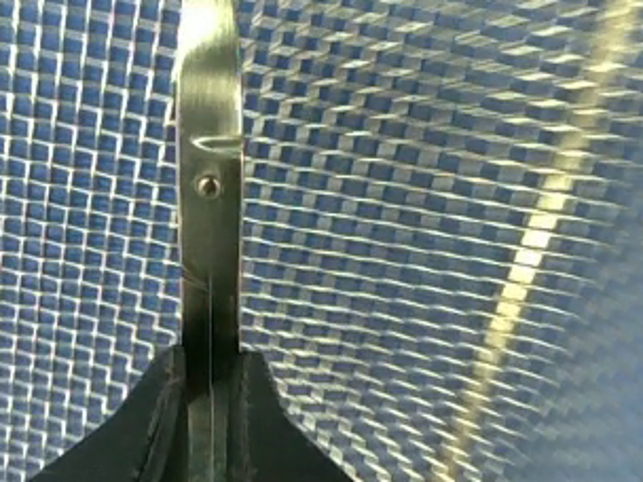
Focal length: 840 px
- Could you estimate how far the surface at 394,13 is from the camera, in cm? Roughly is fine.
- It's about 19 cm away.
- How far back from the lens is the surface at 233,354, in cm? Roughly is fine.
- I'd say 14 cm.
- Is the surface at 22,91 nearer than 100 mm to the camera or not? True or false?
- false
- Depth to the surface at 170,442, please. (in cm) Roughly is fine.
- The camera is 10 cm from the surface at 170,442.
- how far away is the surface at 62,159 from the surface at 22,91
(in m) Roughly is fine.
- About 0.02 m, straight-line.
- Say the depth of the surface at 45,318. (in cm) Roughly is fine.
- It's roughly 21 cm from the lens.
